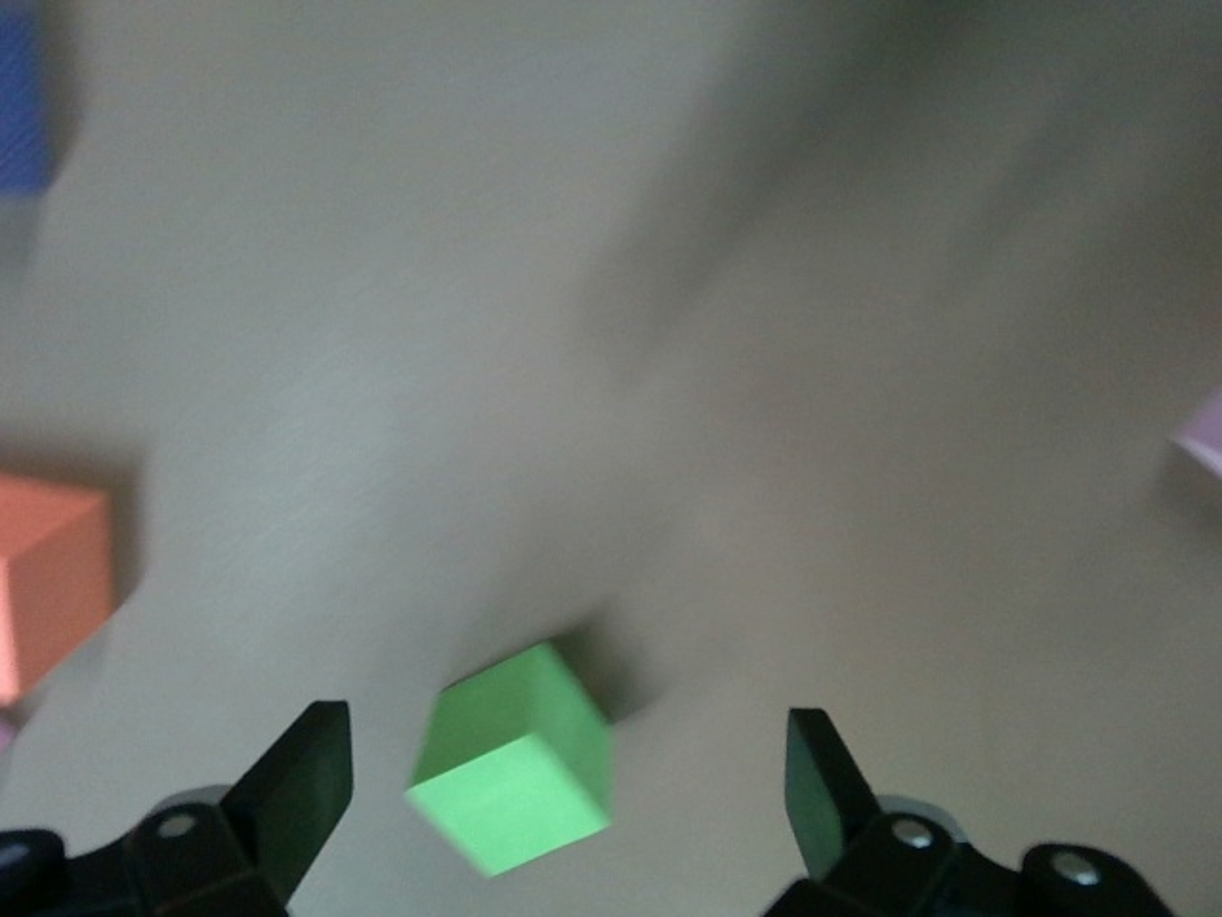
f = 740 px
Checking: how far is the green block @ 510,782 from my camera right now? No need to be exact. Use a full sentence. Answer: The distance between the lens and the green block @ 510,782 is 30 cm.
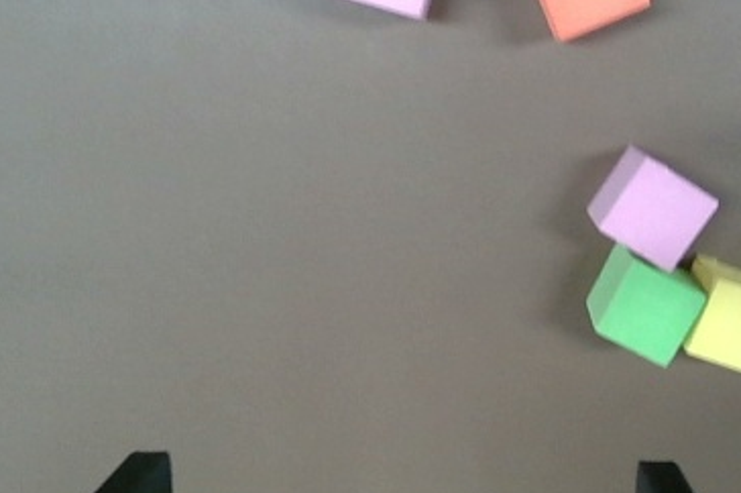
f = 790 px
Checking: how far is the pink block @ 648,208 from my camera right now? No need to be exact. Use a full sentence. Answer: The distance between the lens and the pink block @ 648,208 is 54 cm.
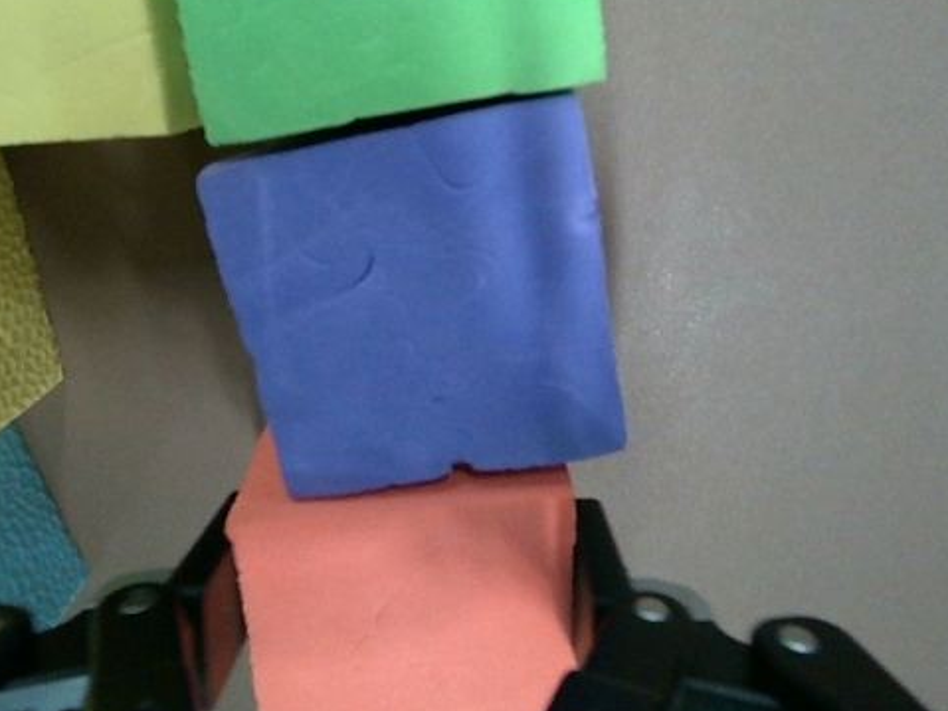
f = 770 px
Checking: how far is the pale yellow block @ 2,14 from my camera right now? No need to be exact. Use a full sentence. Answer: The distance between the lens and the pale yellow block @ 2,14 is 11 cm.
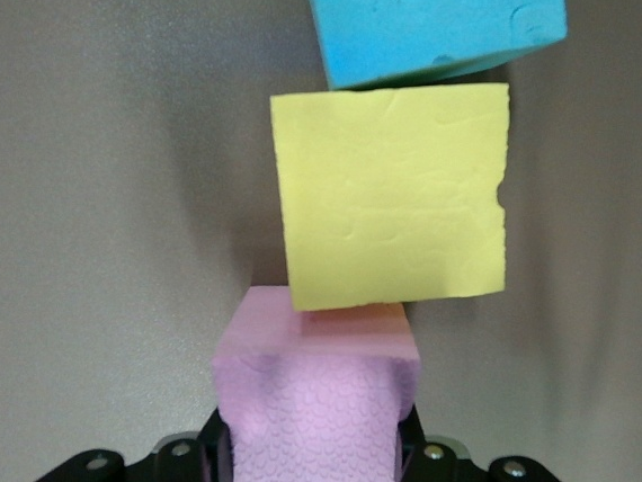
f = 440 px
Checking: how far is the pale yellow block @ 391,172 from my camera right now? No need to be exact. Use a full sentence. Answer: The distance between the lens and the pale yellow block @ 391,172 is 12 cm.
